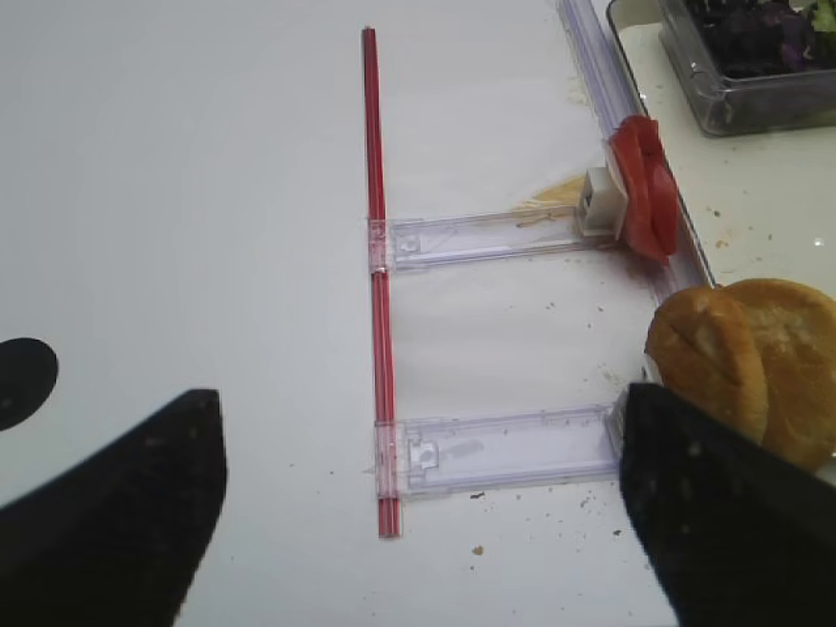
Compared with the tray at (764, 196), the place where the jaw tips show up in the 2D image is lower.
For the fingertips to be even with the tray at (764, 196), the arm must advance 29.2 centimetres.
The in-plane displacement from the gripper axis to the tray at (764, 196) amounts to 21.9 centimetres right and 2.7 centimetres down.
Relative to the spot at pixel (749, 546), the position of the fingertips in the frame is higher.
